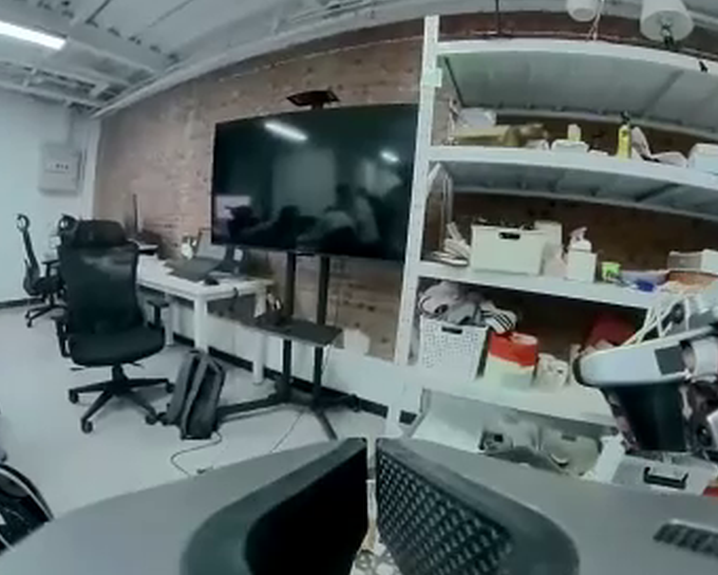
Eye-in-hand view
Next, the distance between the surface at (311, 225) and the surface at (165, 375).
approx. 170.7 cm
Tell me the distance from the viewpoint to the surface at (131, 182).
approx. 310.0 cm
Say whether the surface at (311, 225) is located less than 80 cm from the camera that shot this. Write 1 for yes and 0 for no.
0
